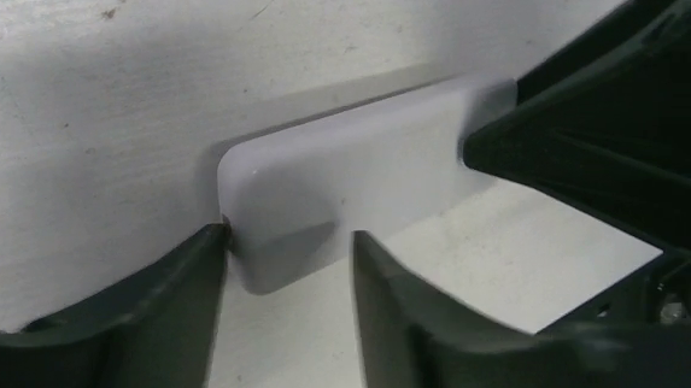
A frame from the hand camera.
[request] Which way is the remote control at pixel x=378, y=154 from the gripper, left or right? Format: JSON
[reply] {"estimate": "right"}
